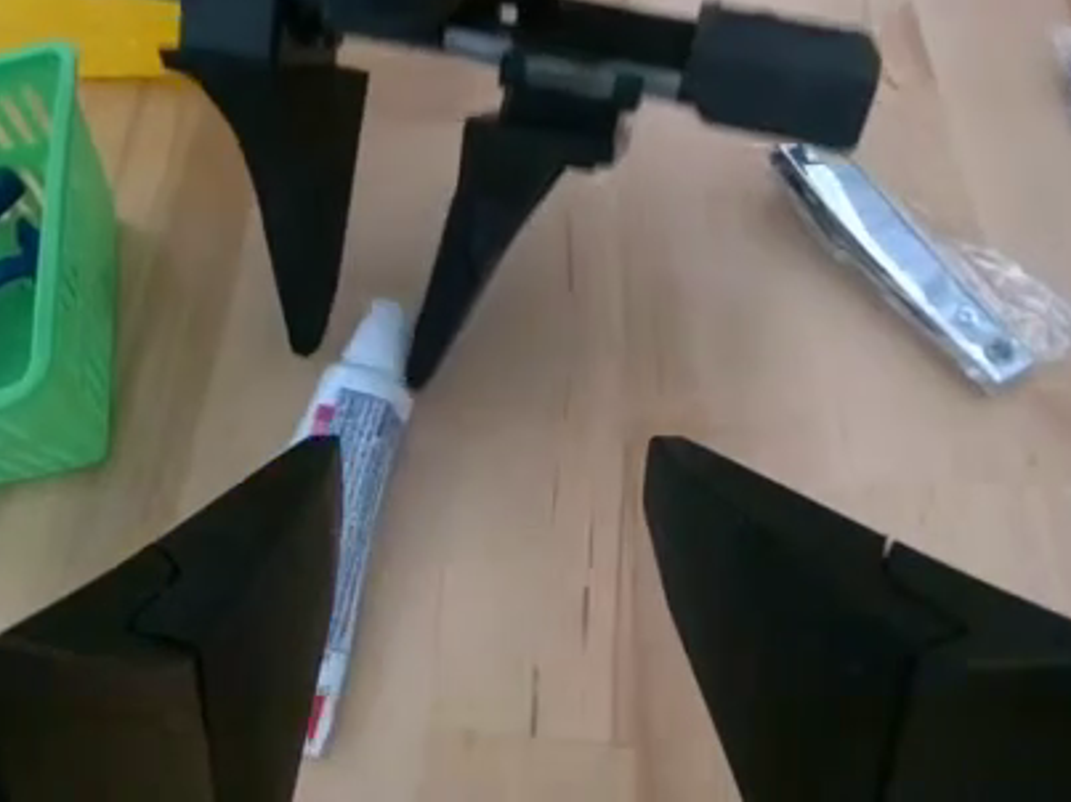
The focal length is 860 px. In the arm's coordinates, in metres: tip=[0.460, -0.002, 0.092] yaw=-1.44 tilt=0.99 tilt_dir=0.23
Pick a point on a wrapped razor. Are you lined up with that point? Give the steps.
Wrapped razor: at (907, 258)
Where the gripper would land, going straight down: (536, 678)
Offset right in the picture: about 0.100 m
Offset up in the picture: about 0.091 m
Picture right, in the arm's axes = (cos(yaw), sin(yaw)) = (cos(-1.44), sin(-1.44)) = (0.130, -0.991)
Picture up, in the arm's axes = (-sin(yaw), cos(yaw)) = (0.991, 0.130)
Move = offset right * picture right + offset up * picture up = 0.100 * (0.130, -0.991) + 0.091 * (0.991, 0.130) = (0.103, -0.087) m
Goal = tip + move = (0.460, -0.002) + (0.103, -0.087) = (0.563, -0.089) m
Length of the move = sqrt(0.103^2 + (-0.087)^2) = 0.135 m
Lined up (within 0.02 m)? 0.135 >= 0.02, so no
